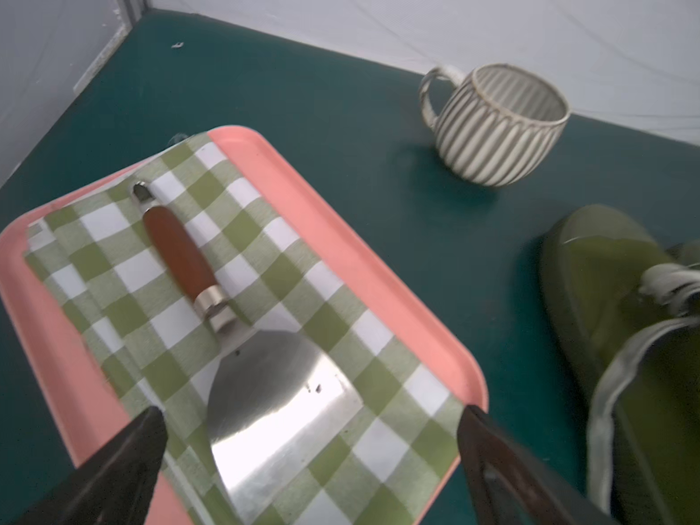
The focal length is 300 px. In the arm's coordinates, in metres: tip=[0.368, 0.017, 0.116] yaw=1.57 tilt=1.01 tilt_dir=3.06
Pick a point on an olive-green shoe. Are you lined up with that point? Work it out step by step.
Olive-green shoe: pixel (640, 313)
Going straight down, the gripper lands at: (291, 440)
Offset right in the picture: about 0.236 m
Offset up in the picture: about 0.069 m
Picture right, in the arm's axes = (cos(yaw), sin(yaw)) = (cos(1.57), sin(1.57)) = (0.001, 1.000)
Picture up, in the arm's axes = (-sin(yaw), cos(yaw)) = (-1.000, 0.001)
Move = offset right * picture right + offset up * picture up = 0.236 * (0.001, 1.000) + 0.069 * (-1.000, 0.001) = (-0.069, 0.236) m
Goal = tip + move = (0.368, 0.017) + (-0.069, 0.236) = (0.299, 0.253) m
Distance to move = sqrt((-0.069)^2 + 0.236^2) = 0.246 m
Lined up (within 0.02 m)? 0.246 >= 0.02, so no
